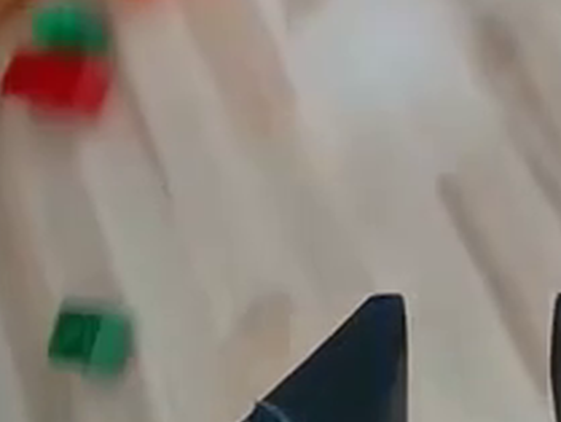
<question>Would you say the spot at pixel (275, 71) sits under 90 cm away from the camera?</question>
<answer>Yes.</answer>
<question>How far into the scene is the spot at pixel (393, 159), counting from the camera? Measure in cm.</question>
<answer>42.4 cm.</answer>
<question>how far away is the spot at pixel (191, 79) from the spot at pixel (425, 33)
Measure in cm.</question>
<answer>14.2 cm.</answer>
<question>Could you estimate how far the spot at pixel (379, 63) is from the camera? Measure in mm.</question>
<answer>444 mm.</answer>
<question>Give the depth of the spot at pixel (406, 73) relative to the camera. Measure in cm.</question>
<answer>43.4 cm.</answer>
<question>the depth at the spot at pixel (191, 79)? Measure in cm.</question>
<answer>50.6 cm.</answer>
